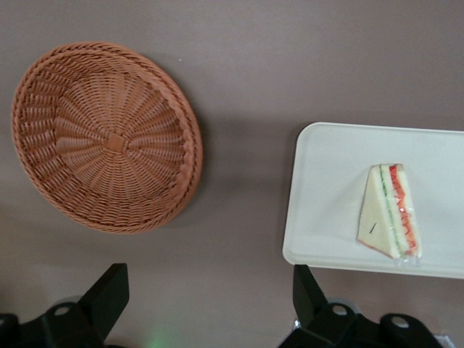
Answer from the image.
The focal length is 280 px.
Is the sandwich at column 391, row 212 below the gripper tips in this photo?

Nope

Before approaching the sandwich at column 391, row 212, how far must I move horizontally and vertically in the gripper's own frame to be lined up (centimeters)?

Right: 24.7 cm, down: 4.0 cm

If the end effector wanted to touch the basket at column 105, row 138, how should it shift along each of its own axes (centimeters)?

Left: 19.5 cm, up: 6.6 cm, forward: 30.9 cm

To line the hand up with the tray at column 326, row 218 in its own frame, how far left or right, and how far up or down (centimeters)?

Right: 17.6 cm, down: 7.3 cm

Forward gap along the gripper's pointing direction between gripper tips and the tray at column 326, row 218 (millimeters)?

320 mm

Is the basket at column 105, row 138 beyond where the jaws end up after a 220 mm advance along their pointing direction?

Yep

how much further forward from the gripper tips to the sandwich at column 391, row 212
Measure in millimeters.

245 mm

